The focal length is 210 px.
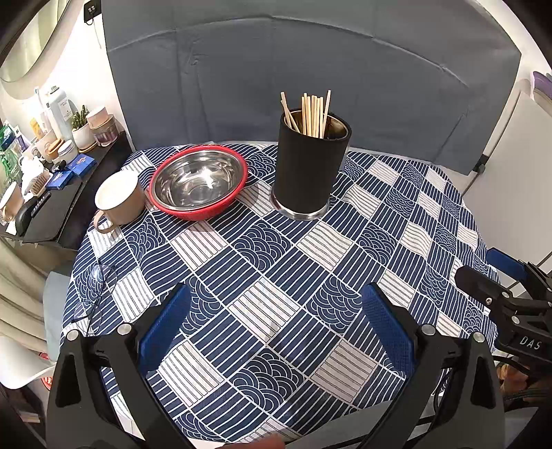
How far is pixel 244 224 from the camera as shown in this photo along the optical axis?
1.197 feet

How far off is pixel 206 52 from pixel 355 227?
0.465 meters

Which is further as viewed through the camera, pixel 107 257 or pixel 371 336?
pixel 107 257

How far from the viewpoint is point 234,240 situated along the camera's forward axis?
0.346m

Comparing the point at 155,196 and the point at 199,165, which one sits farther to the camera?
the point at 199,165

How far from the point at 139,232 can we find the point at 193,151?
0.193 meters

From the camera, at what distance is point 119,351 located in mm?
50

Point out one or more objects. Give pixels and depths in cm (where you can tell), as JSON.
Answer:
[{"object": "cluttered black shelf", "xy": [52, 180]}, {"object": "black cylindrical holder", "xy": [311, 169], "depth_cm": 29.9}, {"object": "red bowl", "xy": [200, 181], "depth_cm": 39.2}, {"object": "beige mug", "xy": [119, 202], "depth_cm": 29.2}, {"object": "blue patterned tablecloth", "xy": [276, 259], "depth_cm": 33.2}]

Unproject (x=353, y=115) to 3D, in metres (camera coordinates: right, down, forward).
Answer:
(0.193, -0.269, 0.448)

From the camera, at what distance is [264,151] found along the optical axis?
0.497 meters

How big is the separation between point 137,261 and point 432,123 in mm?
782

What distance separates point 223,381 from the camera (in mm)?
216

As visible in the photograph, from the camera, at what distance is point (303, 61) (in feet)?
1.120

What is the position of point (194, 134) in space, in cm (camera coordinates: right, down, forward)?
(-20.6, -23.0, 47.6)

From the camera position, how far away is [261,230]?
357 mm

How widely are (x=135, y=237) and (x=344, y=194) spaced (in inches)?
16.73

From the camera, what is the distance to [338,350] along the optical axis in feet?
0.825

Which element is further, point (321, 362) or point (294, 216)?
point (294, 216)
